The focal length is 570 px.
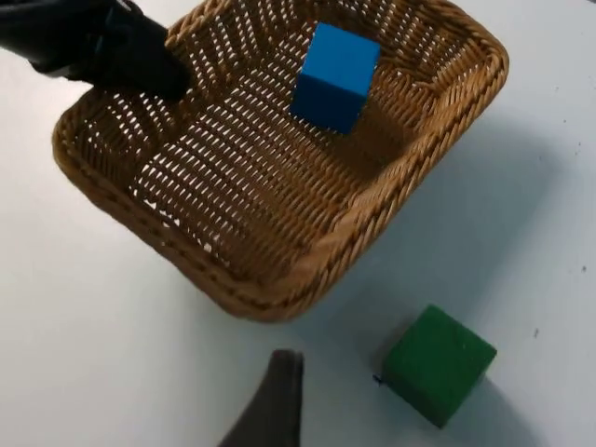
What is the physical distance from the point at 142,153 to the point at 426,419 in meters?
0.263

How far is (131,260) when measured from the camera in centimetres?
45.1

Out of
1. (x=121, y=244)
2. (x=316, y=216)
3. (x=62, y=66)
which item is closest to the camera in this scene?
(x=62, y=66)

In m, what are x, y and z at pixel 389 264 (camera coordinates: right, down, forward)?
(0.070, 0.018, 0.429)

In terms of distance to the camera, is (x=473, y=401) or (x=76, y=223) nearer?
(x=473, y=401)

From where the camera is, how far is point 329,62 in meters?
0.424

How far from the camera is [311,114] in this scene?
17.82 inches

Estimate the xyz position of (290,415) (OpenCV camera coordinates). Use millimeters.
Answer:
(-1, 27, 89)

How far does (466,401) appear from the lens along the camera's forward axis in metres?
0.373

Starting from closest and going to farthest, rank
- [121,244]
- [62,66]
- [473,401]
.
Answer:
[62,66], [473,401], [121,244]

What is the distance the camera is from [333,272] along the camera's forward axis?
305 mm

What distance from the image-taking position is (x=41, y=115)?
542 millimetres

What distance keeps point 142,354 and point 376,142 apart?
0.243m

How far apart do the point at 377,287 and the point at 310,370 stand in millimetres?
79

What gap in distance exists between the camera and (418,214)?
44.8 centimetres

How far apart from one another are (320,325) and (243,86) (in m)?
0.200

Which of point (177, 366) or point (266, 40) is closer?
point (177, 366)

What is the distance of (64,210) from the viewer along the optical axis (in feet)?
1.583

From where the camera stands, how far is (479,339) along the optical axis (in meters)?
0.341

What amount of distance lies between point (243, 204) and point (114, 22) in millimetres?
150

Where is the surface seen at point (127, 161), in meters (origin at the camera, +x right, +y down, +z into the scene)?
(-0.116, -0.053, 0.389)

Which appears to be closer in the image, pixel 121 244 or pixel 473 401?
pixel 473 401

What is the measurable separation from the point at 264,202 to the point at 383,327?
0.124 meters
